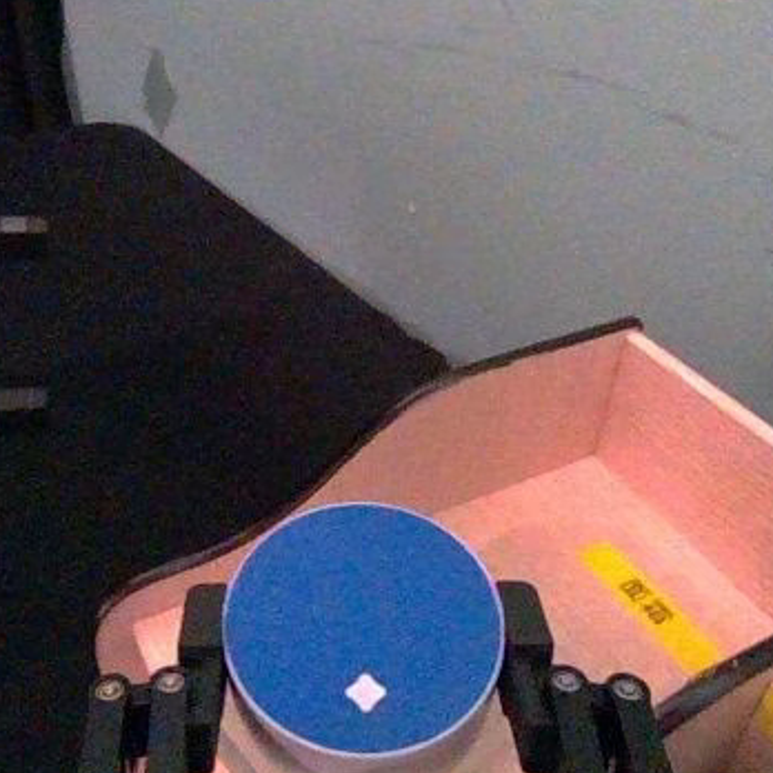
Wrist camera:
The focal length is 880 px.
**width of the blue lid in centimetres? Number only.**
4.6

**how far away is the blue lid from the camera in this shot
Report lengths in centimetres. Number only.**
14.4

